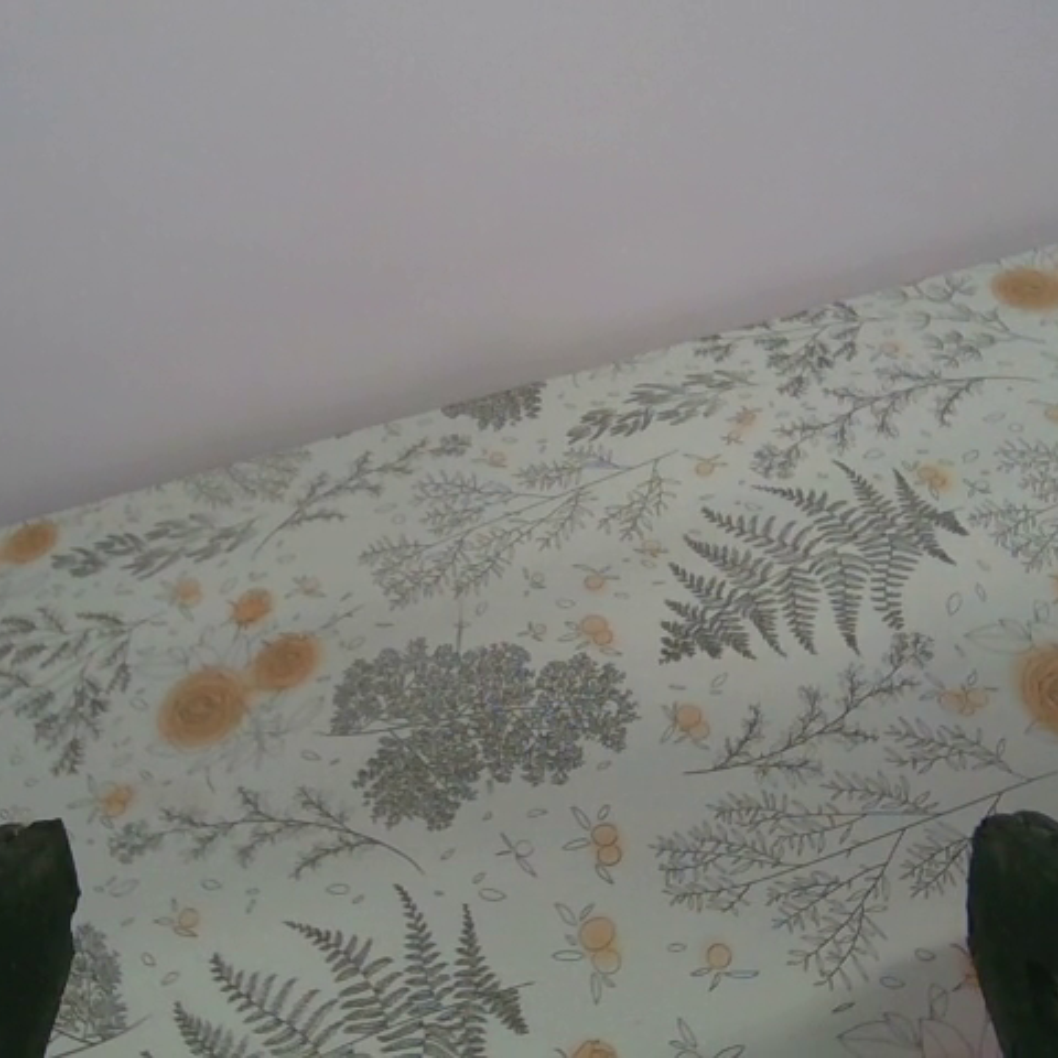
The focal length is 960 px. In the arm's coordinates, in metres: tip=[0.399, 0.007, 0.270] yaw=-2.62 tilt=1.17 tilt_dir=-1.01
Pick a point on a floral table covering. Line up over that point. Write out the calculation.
Floral table covering: at (523, 706)
Going straight down, the gripper lands: below the image
Gap right in the image ≈ -0.024 m
Gap up in the image ≈ 0.177 m
Image right, in the arm's axes = (cos(yaw), sin(yaw)) = (cos(-2.62), sin(-2.62)) = (-0.867, -0.498)
Image up, in the arm's axes = (-sin(yaw), cos(yaw)) = (0.498, -0.867)
Move = gap right × image right + gap up × image up = -0.024 × (-0.867, -0.498) + 0.177 × (0.498, -0.867) = (0.109, -0.142) m
Target = tip + move = (0.399, 0.007) + (0.109, -0.142) = (0.508, -0.135) m
Distance to move = √(0.109² + (-0.142)²) = 0.179 m
Already lined up (within 0.02 m)? 0.179 ≥ 0.02, so no
